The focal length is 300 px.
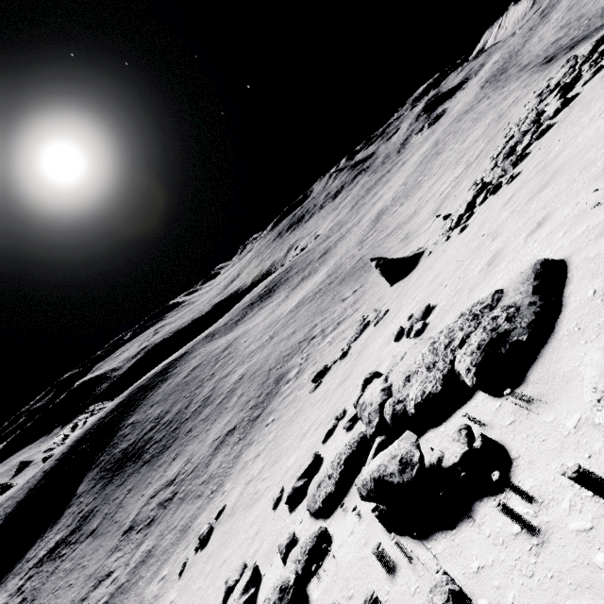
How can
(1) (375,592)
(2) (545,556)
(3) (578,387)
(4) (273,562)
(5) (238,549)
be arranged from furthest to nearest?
(5) (238,549), (4) (273,562), (1) (375,592), (3) (578,387), (2) (545,556)

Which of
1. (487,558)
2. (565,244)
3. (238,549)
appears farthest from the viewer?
(238,549)

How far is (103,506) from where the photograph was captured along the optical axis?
30875 millimetres

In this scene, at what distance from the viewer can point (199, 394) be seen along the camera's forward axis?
3609 cm

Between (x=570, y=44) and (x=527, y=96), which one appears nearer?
(x=527, y=96)

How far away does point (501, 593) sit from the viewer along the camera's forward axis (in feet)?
6.08

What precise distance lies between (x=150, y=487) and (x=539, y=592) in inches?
1275

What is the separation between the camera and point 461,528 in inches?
97.0

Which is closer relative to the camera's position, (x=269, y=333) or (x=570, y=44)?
(x=269, y=333)

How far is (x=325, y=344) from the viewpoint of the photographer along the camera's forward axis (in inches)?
845

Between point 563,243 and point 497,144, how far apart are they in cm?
2573

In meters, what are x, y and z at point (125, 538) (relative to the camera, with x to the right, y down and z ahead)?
(-13.29, 17.85, 22.80)

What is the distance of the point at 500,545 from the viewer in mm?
2064

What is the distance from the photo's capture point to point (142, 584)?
1608 centimetres

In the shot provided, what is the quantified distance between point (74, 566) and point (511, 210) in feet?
126

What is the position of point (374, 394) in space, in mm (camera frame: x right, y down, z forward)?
(1318, 1697, 5512)

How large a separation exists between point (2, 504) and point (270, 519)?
72.6m

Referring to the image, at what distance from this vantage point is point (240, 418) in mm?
23453

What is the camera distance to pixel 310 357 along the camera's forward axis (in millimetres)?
22016

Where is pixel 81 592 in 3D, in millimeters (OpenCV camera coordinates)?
(-15380, 20255, 21078)

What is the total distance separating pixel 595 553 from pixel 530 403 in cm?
130

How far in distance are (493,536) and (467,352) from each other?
195cm

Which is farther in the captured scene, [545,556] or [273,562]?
[273,562]
